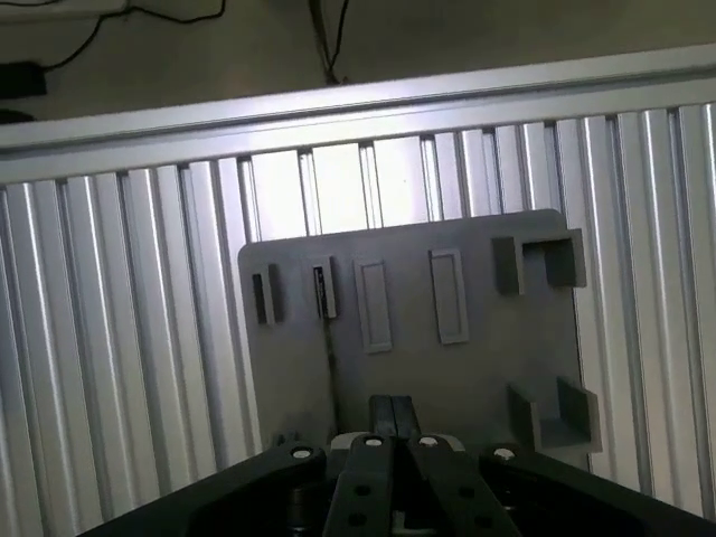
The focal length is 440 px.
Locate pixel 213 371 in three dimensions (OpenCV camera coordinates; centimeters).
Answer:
(-9.5, 6.5, 29.0)

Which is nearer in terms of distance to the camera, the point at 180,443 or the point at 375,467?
the point at 375,467

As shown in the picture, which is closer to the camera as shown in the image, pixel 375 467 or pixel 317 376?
pixel 375 467

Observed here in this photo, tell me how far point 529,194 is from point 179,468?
0.956 ft

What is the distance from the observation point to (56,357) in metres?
0.29

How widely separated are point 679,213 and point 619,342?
9.6cm

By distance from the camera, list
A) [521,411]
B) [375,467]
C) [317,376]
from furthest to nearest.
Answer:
[317,376]
[521,411]
[375,467]

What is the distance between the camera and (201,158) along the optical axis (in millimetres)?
284

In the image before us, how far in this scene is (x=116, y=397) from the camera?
0.29 metres

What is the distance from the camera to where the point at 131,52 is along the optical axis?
1158mm

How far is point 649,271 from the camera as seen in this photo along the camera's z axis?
0.939 feet

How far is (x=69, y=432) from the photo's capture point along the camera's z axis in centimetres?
28.8

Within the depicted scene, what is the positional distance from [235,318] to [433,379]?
0.438ft

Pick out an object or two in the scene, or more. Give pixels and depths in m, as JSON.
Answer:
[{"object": "plate", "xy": [470, 369], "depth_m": 0.279}]

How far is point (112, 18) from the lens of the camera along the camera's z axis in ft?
3.80

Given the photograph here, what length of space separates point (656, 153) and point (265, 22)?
113.1 centimetres

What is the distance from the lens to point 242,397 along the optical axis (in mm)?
288

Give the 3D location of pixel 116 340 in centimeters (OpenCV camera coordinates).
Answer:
(-15.7, 4.4, 28.6)
